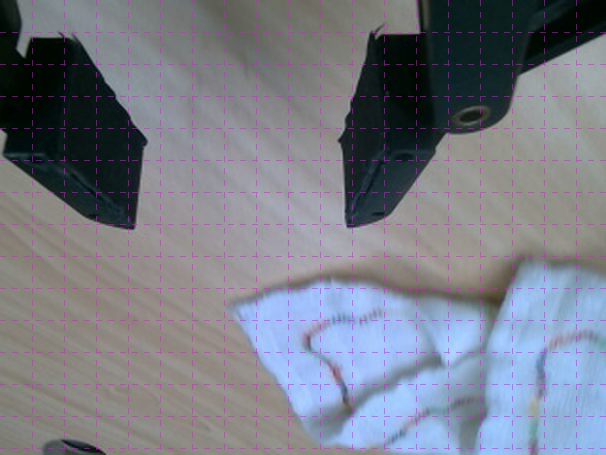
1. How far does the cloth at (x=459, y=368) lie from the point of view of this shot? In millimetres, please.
210 millimeters from the camera.
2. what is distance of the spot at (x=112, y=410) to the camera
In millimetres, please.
I'd say 255 millimeters.
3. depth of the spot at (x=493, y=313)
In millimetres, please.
I'd estimate 194 millimeters.
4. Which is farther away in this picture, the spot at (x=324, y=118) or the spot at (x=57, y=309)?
The spot at (x=57, y=309) is deeper.
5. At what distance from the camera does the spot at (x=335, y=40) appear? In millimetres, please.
It's about 139 millimeters away.
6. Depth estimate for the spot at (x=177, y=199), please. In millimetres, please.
172 millimeters, roughly.
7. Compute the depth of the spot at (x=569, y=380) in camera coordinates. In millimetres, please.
The spot at (x=569, y=380) sits about 189 millimeters away.
